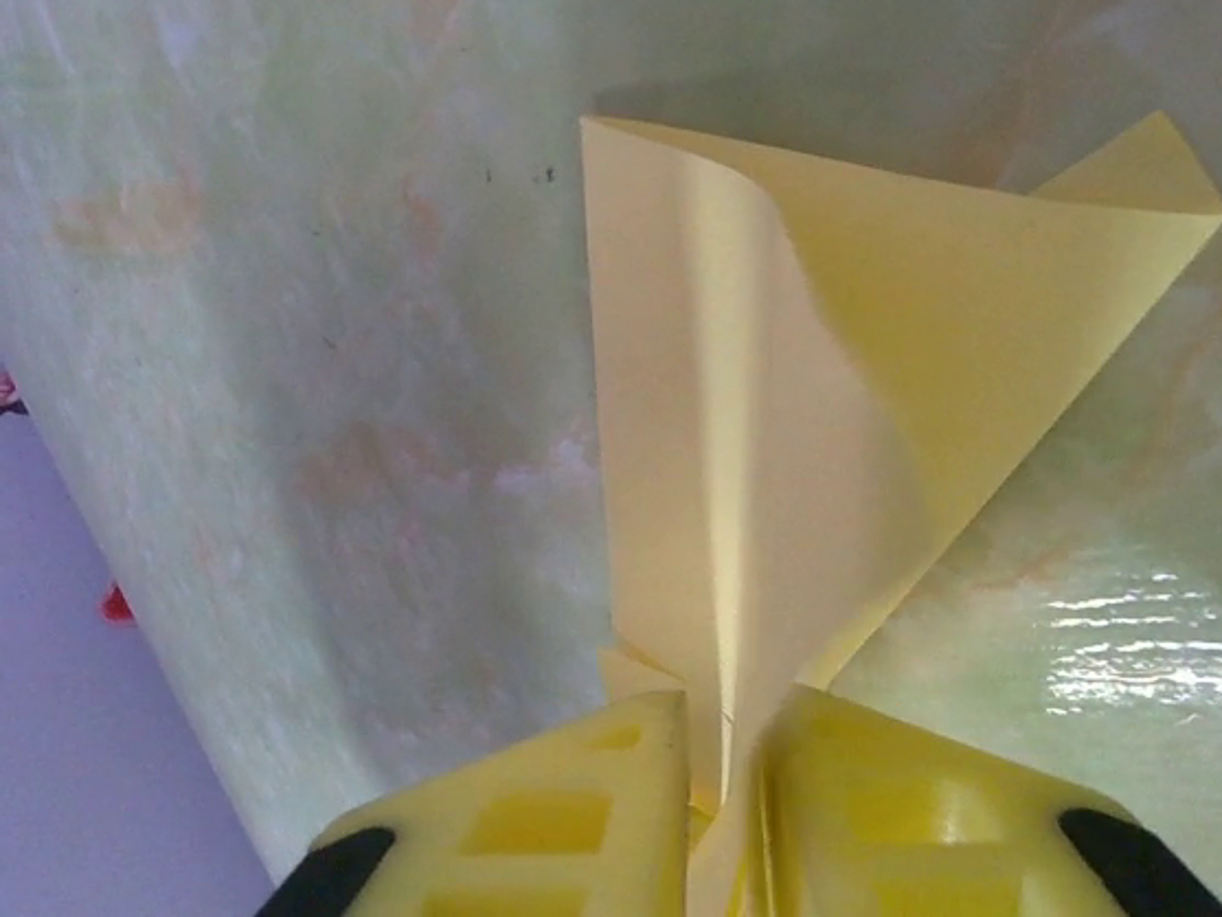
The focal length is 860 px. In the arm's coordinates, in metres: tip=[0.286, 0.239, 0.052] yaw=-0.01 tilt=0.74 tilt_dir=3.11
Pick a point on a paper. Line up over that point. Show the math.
Paper: pixel (841, 345)
Going straight down, the gripper lands at: (896, 576)
Gap right in the image ≈ -0.009 m
Gap up in the image ≈ 0.032 m
Image right, in the arm's axes = (cos(yaw), sin(yaw)) = (cos(-0.01), sin(-0.01)) = (1.000, -0.010)
Image up, in the arm's axes = (-sin(yaw), cos(yaw)) = (0.010, 1.000)
Move = gap right × image right + gap up × image up = -0.009 × (1.000, -0.010) + 0.032 × (0.010, 1.000) = (-0.009, 0.032) m
Target = tip + move = (0.286, 0.239) + (-0.009, 0.032) = (0.277, 0.271) m
Length of the move = √((-0.009)² + 0.032²) = 0.033 m
Lined up already (within 0.02 m)? 0.033 ≥ 0.02, so no
